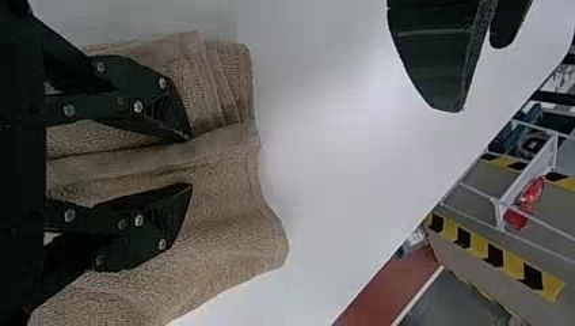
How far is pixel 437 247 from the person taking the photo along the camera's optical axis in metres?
2.244

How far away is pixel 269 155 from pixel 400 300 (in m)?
2.691

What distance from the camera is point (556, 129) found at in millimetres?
1952

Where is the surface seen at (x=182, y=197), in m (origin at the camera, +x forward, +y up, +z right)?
(0.188, -0.023, -0.070)

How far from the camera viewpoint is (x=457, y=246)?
190.1cm

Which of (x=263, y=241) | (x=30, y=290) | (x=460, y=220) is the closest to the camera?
(x=30, y=290)

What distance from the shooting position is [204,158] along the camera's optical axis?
21.5cm

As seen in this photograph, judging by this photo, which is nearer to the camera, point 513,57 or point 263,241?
point 263,241

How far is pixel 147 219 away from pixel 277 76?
0.512 feet

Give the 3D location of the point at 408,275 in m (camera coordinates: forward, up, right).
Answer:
(2.415, -0.933, 0.964)

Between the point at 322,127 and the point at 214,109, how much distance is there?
0.383 feet

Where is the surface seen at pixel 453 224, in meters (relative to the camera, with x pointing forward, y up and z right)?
(1.916, -0.412, 1.059)

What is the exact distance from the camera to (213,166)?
230 millimetres

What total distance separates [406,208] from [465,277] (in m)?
2.322

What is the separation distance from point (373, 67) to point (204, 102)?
0.599ft

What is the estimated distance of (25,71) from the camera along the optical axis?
0.359ft

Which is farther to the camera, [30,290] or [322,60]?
[322,60]

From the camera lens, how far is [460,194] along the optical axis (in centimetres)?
200.1

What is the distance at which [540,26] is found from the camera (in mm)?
443

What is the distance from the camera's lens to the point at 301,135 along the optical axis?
0.287 meters

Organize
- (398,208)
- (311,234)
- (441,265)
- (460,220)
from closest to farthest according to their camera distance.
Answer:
1. (311,234)
2. (398,208)
3. (460,220)
4. (441,265)

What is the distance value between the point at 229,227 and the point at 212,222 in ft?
0.049

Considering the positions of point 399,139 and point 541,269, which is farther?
point 541,269
